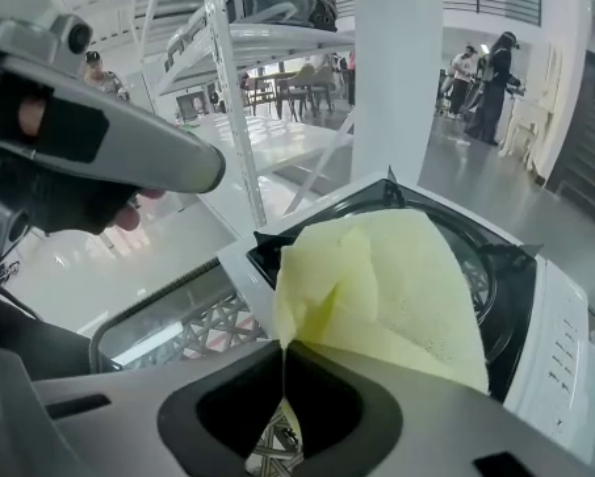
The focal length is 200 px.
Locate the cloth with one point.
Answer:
[392, 292]

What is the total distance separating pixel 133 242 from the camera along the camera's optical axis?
1.41 meters

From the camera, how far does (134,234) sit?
4.888ft

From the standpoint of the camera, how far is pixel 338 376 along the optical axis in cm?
6.7

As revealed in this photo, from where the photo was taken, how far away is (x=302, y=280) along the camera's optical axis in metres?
0.12

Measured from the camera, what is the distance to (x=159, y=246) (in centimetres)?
135.4

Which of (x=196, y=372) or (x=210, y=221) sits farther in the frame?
(x=210, y=221)

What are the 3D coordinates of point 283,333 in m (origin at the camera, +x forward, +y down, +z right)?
(0.104, 0.053, -0.008)

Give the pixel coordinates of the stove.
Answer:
[556,339]

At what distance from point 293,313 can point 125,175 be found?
10.8cm

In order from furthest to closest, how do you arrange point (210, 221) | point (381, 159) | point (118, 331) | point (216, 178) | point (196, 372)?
1. point (210, 221)
2. point (381, 159)
3. point (118, 331)
4. point (216, 178)
5. point (196, 372)

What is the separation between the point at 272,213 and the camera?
1.28 m

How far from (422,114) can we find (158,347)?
973 mm

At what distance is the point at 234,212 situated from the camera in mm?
1252

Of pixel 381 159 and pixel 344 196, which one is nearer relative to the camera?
pixel 344 196

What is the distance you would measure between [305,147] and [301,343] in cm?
78.4

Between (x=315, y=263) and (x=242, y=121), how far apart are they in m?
0.50

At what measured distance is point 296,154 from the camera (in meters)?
0.71

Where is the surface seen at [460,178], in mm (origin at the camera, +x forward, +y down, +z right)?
(1512, -566, 1498)
